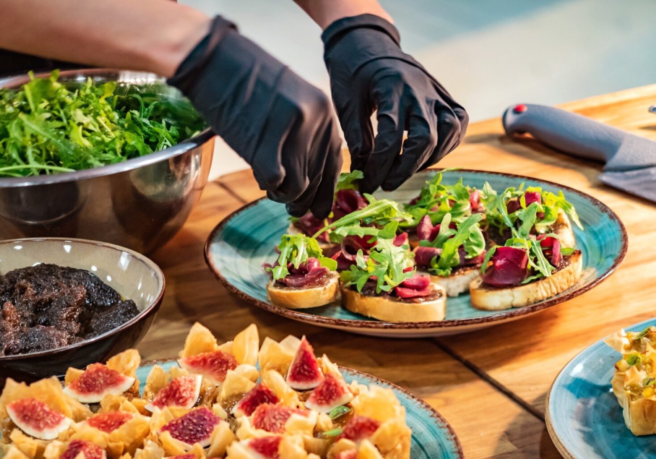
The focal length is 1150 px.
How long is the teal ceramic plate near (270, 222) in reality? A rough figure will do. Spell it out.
thirty-two centimetres
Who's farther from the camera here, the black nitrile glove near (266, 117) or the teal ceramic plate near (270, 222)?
the teal ceramic plate
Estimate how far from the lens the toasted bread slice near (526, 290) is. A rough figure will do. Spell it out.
eighty-one centimetres
